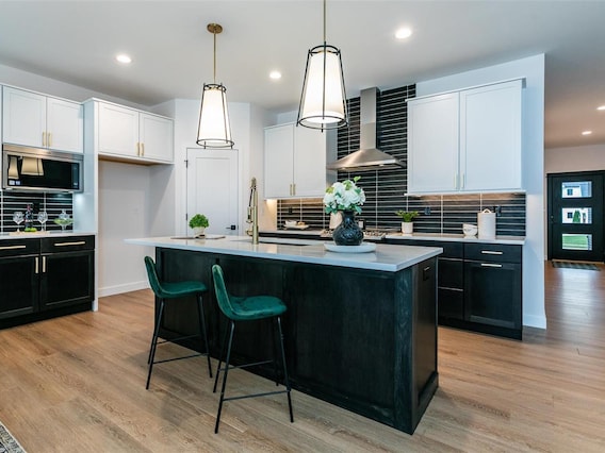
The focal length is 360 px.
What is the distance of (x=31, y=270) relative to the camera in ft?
12.5

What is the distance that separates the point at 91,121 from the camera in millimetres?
4353

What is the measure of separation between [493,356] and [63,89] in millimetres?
5642

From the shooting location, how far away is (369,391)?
2102mm

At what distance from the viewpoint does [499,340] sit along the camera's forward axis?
11.2 ft

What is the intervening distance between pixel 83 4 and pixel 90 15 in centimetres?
16

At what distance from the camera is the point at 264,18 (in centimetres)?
308

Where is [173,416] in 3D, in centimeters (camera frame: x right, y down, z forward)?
(-76, 112, 212)

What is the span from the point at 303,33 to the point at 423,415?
3.22 meters

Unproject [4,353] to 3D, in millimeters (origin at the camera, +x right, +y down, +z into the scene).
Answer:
(-2527, 1081, 3029)

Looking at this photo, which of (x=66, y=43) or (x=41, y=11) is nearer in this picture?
(x=41, y=11)

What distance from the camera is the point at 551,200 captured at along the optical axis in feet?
29.5

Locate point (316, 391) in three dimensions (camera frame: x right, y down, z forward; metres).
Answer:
(0.09, 1.06, 2.31)

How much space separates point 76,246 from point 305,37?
343cm

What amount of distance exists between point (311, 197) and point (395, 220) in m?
1.23

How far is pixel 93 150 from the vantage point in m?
4.36

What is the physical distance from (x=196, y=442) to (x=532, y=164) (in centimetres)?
399

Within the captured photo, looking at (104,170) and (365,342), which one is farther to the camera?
(104,170)

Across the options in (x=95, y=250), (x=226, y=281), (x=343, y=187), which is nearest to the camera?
(x=343, y=187)

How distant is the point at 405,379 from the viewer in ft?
6.41

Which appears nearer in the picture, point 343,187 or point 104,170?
point 343,187

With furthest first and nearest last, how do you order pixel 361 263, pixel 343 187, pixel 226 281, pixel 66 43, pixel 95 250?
pixel 95 250, pixel 66 43, pixel 226 281, pixel 343 187, pixel 361 263

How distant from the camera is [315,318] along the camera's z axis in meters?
2.30
